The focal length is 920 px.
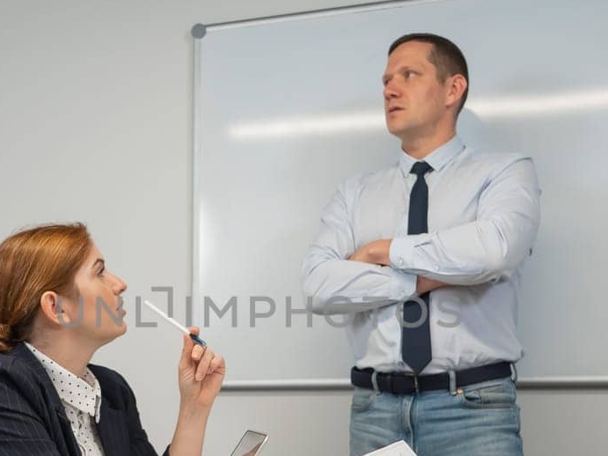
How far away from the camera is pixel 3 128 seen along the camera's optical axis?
3.47m

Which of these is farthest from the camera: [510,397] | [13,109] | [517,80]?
[13,109]

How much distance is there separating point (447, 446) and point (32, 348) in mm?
1092

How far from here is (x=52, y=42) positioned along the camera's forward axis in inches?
136

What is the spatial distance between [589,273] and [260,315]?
1.04m

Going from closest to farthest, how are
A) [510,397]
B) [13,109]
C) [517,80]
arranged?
[510,397] → [517,80] → [13,109]

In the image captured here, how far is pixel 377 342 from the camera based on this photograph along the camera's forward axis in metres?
2.50

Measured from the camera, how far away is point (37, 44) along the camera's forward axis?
11.4 ft

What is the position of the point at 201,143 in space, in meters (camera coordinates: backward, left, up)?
(-3.21, 0.36, 0.29)

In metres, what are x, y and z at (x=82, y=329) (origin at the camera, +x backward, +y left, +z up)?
(-1.96, 0.48, -0.22)

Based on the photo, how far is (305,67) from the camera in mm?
3137

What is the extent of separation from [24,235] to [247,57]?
1377 millimetres

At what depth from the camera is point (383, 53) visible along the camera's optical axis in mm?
3056

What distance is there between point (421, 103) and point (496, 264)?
1.84 ft

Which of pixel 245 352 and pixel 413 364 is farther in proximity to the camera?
pixel 245 352

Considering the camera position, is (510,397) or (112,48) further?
(112,48)

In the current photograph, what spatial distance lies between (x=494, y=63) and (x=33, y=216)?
1717mm

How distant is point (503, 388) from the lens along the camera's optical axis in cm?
241

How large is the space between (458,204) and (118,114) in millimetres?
1393

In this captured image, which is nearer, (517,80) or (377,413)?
(377,413)

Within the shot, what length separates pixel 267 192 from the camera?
3.11 meters

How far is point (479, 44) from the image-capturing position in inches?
116

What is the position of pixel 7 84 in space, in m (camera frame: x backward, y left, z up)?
(-3.50, 1.13, 0.54)
